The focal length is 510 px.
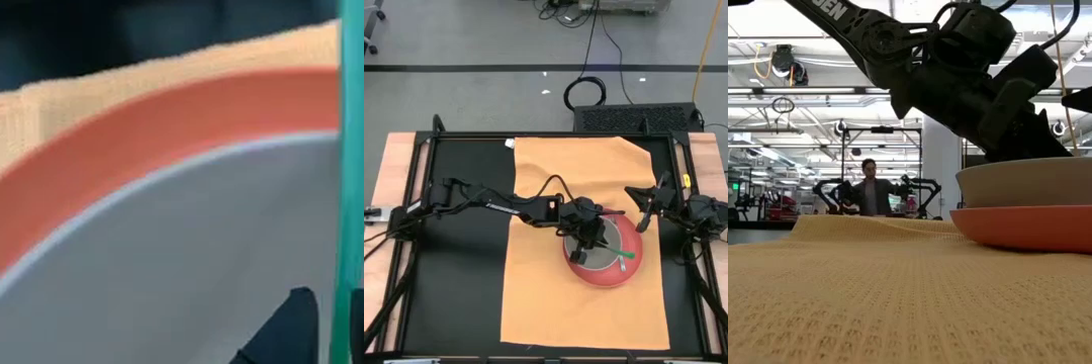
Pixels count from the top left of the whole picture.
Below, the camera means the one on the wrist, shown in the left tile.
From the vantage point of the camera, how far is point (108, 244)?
13.4 centimetres

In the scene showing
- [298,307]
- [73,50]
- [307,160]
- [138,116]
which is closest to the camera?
[298,307]

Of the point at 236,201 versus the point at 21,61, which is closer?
the point at 236,201

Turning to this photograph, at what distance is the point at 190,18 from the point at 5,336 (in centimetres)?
22.2

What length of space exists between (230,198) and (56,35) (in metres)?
0.206

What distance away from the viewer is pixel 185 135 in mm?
204

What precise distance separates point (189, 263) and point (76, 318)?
1.26 inches

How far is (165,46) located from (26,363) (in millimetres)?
198

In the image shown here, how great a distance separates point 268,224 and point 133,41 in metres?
0.181

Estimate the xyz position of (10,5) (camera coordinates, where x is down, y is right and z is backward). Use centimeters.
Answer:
(-10.3, -9.7, -33.7)

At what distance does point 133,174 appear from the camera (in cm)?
20.2

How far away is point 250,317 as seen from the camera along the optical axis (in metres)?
0.153

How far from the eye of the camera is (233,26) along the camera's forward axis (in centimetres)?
29.0

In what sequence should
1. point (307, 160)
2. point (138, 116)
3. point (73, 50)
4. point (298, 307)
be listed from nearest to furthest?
point (298, 307) < point (307, 160) < point (138, 116) < point (73, 50)

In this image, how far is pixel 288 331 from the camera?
0.079 metres

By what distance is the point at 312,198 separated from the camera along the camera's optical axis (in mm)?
139

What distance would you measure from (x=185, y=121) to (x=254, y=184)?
7.3 cm

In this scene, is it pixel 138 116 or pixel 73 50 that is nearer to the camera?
pixel 138 116

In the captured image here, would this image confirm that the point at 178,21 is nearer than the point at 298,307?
No

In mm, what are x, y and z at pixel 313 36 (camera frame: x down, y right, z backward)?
(-75, 69, -265)

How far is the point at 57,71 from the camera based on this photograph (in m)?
0.288

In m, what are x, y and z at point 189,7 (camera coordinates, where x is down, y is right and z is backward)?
(-0.100, 0.006, -0.308)

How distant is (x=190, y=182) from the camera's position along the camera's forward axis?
136 millimetres
